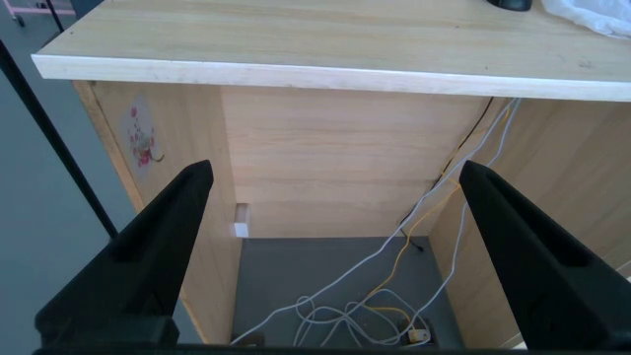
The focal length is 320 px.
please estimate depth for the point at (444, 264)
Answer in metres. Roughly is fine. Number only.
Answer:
1.18
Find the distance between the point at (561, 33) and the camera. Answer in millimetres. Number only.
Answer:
347
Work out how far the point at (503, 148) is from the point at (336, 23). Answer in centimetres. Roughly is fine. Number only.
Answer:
77
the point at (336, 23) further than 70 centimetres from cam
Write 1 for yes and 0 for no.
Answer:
0
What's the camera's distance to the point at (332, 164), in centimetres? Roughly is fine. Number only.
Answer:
99
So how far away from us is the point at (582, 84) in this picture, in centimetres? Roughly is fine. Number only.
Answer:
25
